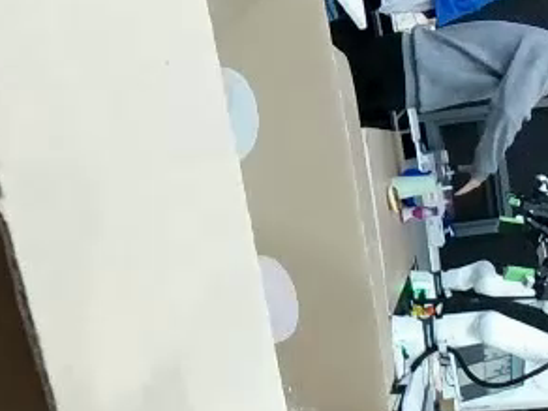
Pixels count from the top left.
What's the depth of the spot at <333, 121> in this frame?
The spot at <333, 121> sits about 0.467m away.
Give me the range from the camera to the spot at <366, 308>.
Somewhere near 0.475m.
Check whether the distance from the camera to the spot at <387, 213> is below 1m. (yes/no)
no
What's the depth of the spot at <505, 350> in this frame?
Around 2.200m.
I'm checking: the spot at <282, 137> further than 0.89m from the camera? (yes/no)
no
